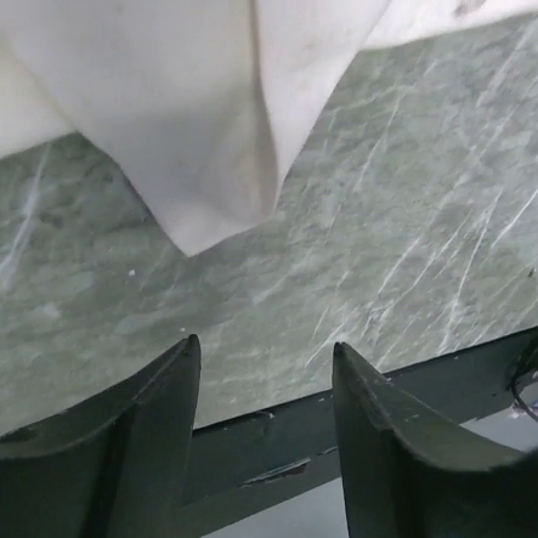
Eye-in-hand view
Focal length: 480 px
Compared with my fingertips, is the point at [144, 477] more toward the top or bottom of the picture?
Bottom.
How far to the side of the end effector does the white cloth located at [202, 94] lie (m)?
0.024 metres to the left.
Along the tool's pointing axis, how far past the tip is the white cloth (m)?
Roughly 0.075 metres.
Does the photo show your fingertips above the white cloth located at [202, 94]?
No.
